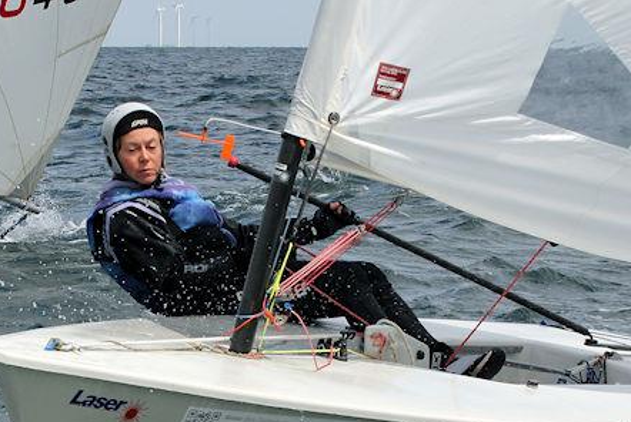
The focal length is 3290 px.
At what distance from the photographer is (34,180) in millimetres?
20275

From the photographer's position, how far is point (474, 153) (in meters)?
9.48

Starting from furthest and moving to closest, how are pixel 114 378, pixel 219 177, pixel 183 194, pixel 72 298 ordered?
pixel 219 177, pixel 72 298, pixel 183 194, pixel 114 378

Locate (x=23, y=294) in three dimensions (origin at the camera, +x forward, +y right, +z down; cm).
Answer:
(1678, -148, 42)

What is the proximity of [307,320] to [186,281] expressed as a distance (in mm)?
843

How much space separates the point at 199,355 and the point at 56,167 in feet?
64.1

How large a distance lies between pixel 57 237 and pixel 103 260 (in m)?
10.7

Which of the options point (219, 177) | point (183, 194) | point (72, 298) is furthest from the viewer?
point (219, 177)

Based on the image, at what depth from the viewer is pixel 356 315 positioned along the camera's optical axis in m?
10.6

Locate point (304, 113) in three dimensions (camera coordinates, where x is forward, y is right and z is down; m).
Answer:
(9.41, -0.03, -0.28)

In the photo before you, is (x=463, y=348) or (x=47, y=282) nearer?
(x=463, y=348)

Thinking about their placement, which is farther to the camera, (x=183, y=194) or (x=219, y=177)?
(x=219, y=177)

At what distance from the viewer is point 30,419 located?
871cm

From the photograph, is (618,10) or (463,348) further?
(463,348)

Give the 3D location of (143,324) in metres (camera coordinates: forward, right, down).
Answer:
(10.05, -0.52, 0.35)

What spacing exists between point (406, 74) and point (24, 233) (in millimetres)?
11763

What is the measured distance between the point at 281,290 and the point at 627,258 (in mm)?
1062

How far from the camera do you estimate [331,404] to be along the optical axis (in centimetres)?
880

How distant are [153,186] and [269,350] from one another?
2.43 feet

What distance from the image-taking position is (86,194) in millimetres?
25260

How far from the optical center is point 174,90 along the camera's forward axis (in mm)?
53858

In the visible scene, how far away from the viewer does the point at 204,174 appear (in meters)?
27.5

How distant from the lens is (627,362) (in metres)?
11.3
